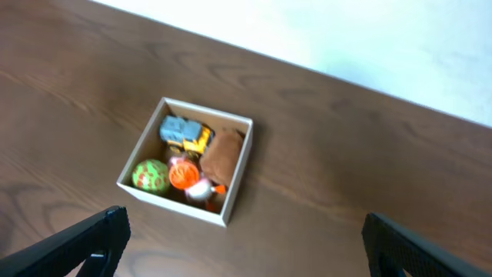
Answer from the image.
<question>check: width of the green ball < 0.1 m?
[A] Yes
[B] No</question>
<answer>[A]</answer>
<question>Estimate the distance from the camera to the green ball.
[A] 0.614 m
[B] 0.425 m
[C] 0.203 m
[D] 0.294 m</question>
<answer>[B]</answer>
